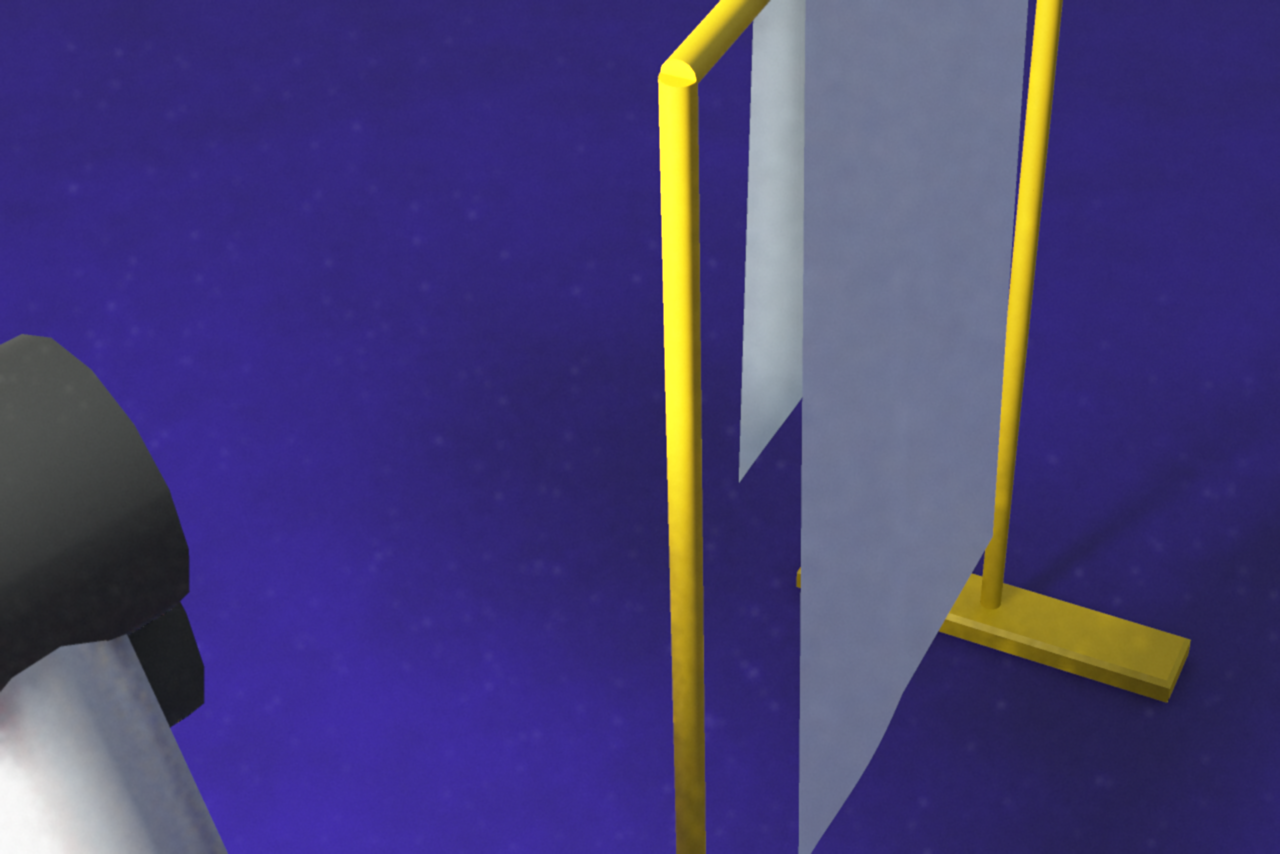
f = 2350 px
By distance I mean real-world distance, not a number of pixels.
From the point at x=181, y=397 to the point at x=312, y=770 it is 24.9 cm.
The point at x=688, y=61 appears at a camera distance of 50.7 cm.
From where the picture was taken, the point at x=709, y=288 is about 115.9 cm away.
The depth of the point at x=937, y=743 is 92.5 cm.
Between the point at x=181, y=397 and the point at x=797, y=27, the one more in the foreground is the point at x=797, y=27.
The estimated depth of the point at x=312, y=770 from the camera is 92.2 cm.
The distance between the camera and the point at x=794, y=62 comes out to 59.6 cm.
